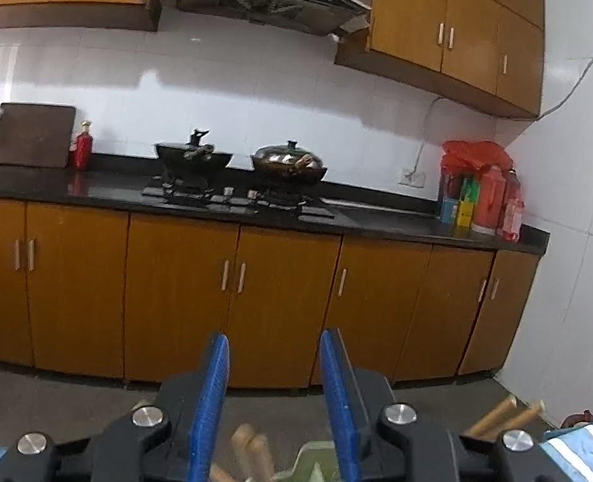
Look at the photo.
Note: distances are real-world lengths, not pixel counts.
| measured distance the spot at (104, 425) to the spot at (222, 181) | 1078 millimeters. |
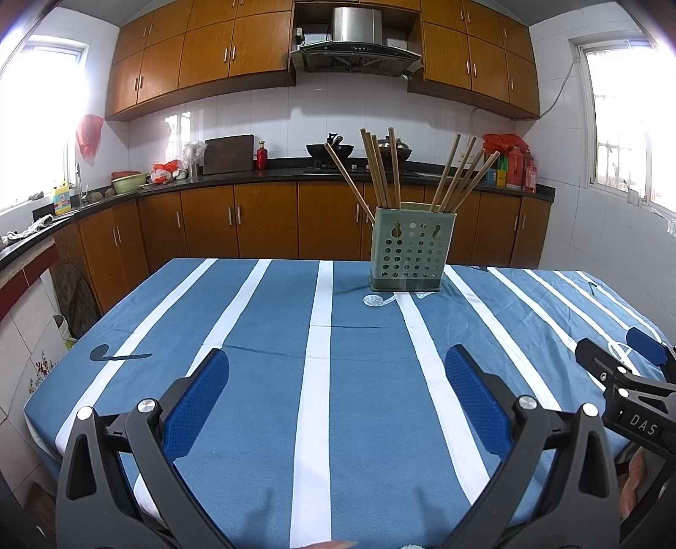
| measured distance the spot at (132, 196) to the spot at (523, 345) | 2016 millimeters. |
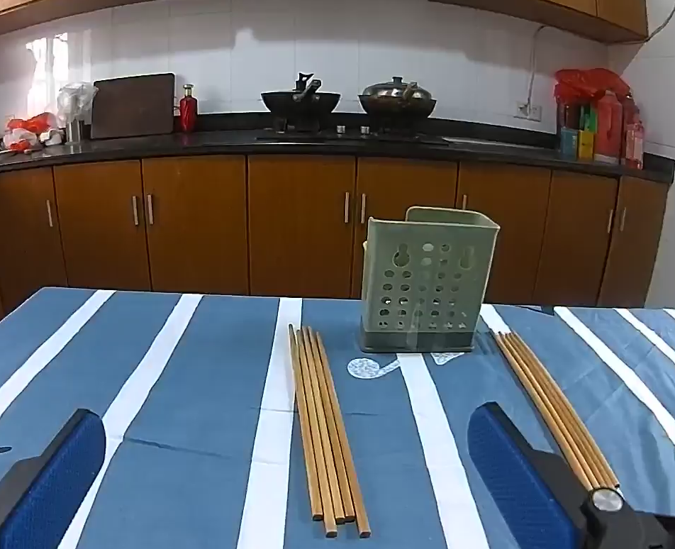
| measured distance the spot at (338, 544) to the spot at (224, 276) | 1426 millimeters. |
